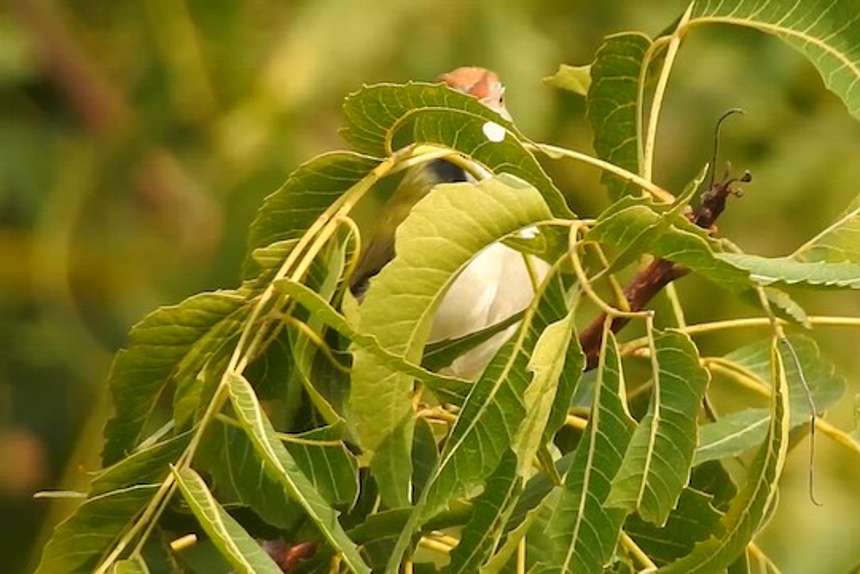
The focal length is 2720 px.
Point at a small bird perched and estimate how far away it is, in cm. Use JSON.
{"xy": [484, 275], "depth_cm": 56.3}
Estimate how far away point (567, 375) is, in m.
0.38
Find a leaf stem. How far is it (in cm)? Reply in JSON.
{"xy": [859, 322], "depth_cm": 41.4}
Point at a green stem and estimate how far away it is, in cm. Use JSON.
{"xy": [660, 94], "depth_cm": 43.7}
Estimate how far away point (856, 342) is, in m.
0.80
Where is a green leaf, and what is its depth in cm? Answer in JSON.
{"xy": [414, 306], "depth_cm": 38.1}
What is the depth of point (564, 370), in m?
0.38
